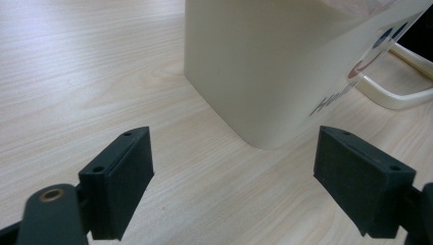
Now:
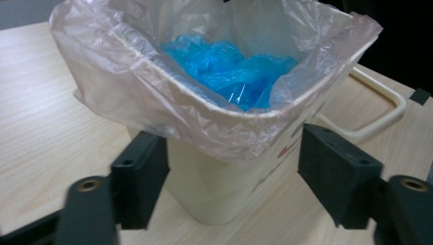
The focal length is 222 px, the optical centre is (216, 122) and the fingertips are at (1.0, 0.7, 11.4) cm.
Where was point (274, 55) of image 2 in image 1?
out of view
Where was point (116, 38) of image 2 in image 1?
out of view
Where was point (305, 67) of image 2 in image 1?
out of view
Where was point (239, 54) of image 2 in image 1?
out of view
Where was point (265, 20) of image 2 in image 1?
out of view
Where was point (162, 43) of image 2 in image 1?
out of view
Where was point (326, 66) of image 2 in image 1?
out of view
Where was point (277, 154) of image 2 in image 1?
[349, 70]
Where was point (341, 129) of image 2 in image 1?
[388, 92]
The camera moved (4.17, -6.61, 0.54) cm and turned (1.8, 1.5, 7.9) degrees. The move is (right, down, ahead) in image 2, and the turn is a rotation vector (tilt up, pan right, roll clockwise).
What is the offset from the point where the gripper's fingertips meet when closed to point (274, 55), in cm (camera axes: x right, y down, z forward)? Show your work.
Same point in image 1: out of view, so can't triangulate
Depth by eye ≈ 21.6 cm
Right of the camera = (x - centre x) × depth / focal length = (274 - 216) × 21.6 / 222 = 5.6 cm
Down from the camera = (y - centre y) × depth / focal length = (55 - 122) × 21.6 / 222 = -6.5 cm
From the fingertips = (right, down, depth) - fingertips = (5.6, -6.5, 21.6) - (1.0, 0.7, 11.4) = (4.6, -7.2, 10.2) cm
Is that point where the fingertips would close? no
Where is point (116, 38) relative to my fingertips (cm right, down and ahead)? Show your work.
Same point in image 1: out of view, so can't triangulate
Depth by eye ≈ 9.8 cm
Right of the camera = (x - centre x) × depth / focal length = (116 - 216) × 9.8 / 222 = -4.4 cm
Down from the camera = (y - centre y) × depth / focal length = (38 - 122) × 9.8 / 222 = -3.7 cm
From the fingertips = (right, down, depth) - fingertips = (-4.4, -3.7, 9.8) - (1.0, 0.7, 11.4) = (-5.4, -4.4, -1.6) cm
Is that point where the fingertips would close? no
